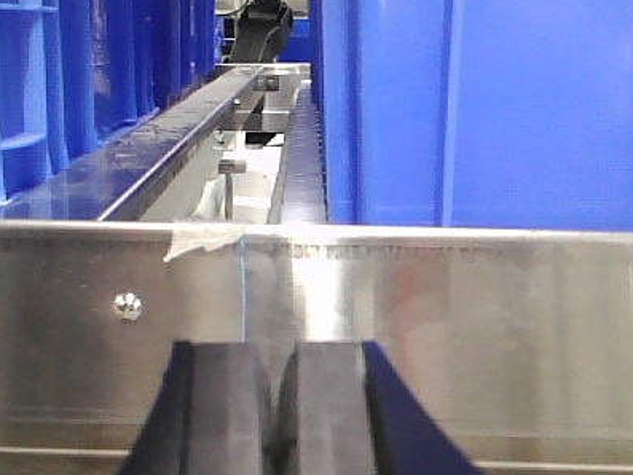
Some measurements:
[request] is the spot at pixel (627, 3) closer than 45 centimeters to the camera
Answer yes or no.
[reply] yes
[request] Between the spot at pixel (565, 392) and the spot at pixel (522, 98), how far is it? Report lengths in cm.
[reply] Somewhere around 9.3 centimeters.
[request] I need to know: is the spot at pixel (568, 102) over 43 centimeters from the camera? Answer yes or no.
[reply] no
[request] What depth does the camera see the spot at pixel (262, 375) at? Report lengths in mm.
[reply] Its depth is about 103 millimeters.
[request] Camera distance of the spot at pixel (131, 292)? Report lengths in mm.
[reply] Roughly 244 millimeters from the viewpoint.
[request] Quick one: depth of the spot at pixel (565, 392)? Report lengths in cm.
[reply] Its depth is about 24.9 centimeters.
